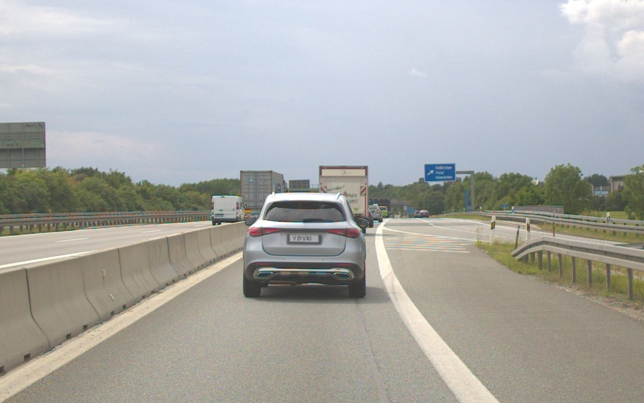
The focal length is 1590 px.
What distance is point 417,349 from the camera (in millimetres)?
16029

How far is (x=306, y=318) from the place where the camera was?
19.8 meters

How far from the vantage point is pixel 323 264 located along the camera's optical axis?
22.8m

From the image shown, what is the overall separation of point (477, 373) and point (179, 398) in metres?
2.97

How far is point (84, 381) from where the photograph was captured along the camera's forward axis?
13.2 meters

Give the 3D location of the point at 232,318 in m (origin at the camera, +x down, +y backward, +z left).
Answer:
(1.45, -19.66, 1.12)

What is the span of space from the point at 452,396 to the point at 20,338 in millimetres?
4364

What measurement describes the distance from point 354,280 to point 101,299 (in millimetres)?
4702

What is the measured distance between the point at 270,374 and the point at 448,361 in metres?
2.06

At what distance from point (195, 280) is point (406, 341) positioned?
12.2 m

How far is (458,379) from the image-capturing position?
1337 cm

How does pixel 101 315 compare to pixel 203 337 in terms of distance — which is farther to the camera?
pixel 101 315

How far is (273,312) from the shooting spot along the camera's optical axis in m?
20.7

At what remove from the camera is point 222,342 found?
16.9 meters

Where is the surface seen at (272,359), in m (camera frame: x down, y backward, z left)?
(1.47, -14.87, 0.46)

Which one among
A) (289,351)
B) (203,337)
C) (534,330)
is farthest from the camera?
(534,330)

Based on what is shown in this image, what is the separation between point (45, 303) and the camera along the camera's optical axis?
52.8 ft

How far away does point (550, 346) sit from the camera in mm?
16293

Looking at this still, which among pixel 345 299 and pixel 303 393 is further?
pixel 345 299

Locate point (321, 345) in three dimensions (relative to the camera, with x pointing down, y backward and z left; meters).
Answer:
(1.47, -16.30, 0.00)

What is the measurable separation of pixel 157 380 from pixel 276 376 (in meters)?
1.04

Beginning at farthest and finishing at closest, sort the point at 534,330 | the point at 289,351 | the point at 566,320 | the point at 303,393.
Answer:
the point at 566,320, the point at 534,330, the point at 289,351, the point at 303,393

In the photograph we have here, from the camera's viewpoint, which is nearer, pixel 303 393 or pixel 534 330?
pixel 303 393
